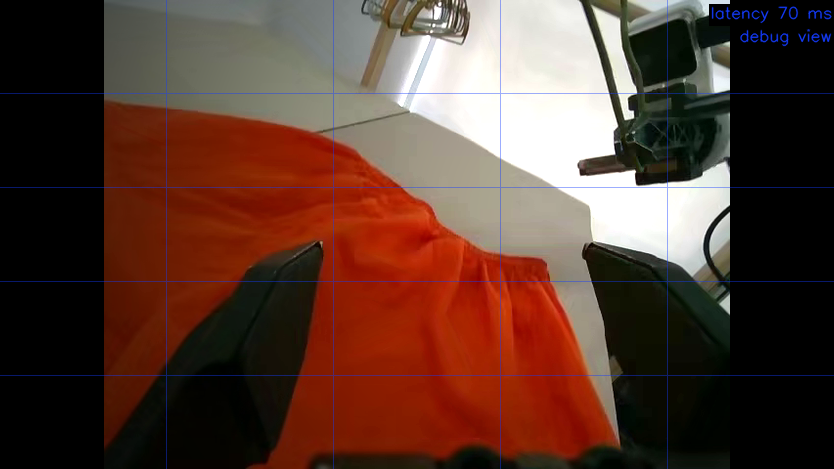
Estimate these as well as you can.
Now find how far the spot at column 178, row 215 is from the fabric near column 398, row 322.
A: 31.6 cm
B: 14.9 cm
B
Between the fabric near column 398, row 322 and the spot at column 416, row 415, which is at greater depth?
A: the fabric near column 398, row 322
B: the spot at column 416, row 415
A
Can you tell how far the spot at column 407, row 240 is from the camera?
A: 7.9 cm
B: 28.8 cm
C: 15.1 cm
B
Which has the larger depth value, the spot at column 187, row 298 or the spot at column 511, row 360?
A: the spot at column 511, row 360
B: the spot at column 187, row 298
A
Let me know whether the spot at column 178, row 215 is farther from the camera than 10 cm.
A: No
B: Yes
B
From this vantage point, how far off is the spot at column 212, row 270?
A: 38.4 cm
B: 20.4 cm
B
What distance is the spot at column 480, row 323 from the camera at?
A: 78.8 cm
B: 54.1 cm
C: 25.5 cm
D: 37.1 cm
C
